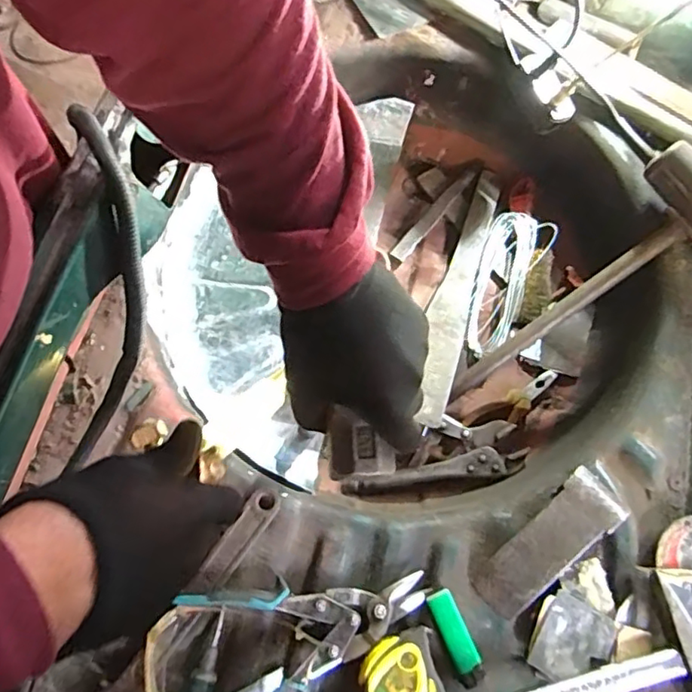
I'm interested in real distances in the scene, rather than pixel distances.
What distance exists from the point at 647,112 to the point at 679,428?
405 mm

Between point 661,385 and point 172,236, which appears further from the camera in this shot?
point 172,236

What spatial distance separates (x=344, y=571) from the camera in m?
0.557

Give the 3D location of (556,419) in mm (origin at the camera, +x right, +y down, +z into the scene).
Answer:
(269, 94, 749)

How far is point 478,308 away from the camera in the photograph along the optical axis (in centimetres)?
80.5

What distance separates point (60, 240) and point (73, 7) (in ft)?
0.614

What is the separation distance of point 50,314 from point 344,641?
14.29 inches

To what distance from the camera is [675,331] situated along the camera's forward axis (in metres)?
0.667

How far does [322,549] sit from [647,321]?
0.470 metres

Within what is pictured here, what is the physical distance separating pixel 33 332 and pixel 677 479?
0.606m

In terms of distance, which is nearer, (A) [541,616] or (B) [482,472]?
(A) [541,616]

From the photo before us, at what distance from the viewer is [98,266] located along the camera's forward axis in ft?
1.358

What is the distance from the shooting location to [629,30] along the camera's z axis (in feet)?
2.511

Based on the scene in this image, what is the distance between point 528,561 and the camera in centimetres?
54.5

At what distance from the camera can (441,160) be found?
90.2 cm

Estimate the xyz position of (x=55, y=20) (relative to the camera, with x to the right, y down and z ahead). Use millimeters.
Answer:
(-123, -138, 249)

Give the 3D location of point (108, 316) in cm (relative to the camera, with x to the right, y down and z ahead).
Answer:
(-25.9, -3.2, 63.8)

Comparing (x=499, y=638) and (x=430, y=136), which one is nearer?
(x=499, y=638)

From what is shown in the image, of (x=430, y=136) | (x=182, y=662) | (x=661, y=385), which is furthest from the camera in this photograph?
(x=430, y=136)

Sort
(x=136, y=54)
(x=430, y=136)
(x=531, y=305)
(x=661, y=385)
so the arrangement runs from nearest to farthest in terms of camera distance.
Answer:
(x=136, y=54) < (x=661, y=385) < (x=531, y=305) < (x=430, y=136)

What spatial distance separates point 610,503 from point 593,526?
0.029 m

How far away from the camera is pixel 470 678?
0.522 metres

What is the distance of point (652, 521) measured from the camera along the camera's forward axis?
0.587 meters
